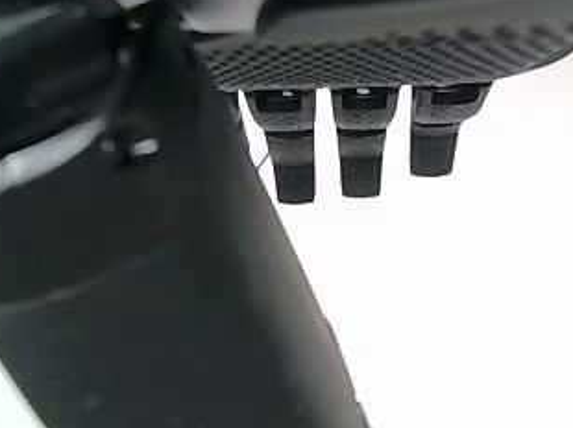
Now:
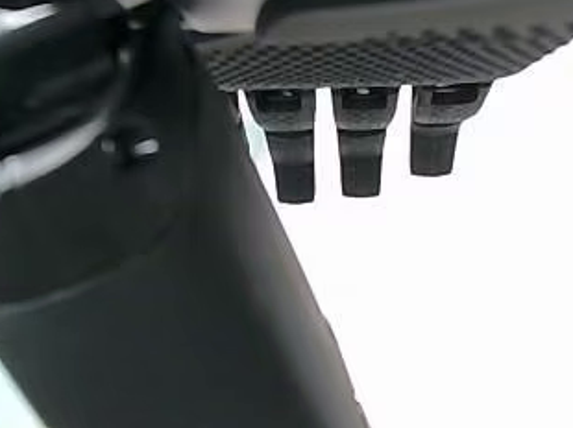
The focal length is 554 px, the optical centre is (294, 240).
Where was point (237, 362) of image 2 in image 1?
on the gripper
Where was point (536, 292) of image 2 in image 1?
out of view
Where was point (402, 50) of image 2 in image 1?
on the gripper
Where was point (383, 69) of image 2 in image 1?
on the gripper
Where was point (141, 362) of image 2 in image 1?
on the gripper
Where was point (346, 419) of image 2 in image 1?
on the gripper
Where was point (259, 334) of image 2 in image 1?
on the gripper
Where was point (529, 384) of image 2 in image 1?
out of view
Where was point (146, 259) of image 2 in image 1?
on the gripper
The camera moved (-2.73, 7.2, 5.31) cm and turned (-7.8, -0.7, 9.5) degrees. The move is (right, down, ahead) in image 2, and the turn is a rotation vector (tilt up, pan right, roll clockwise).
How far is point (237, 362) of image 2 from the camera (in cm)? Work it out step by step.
Match in image 1: it moves with the camera, so can't triangulate
Depth: about 7.0 cm
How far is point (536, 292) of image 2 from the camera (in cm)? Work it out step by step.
Match in image 1: out of view, so can't triangulate
Depth: about 71.5 cm
